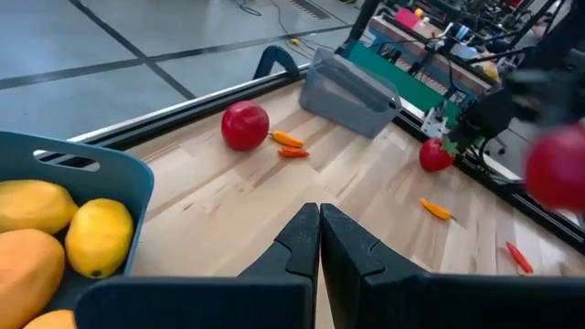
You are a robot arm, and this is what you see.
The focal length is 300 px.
For my lab report, what is the width of the red fruit near (244,120)? 65 millimeters
Which one's further back, the red pepper near (518,257) or the red fruit near (244,120)? the red pepper
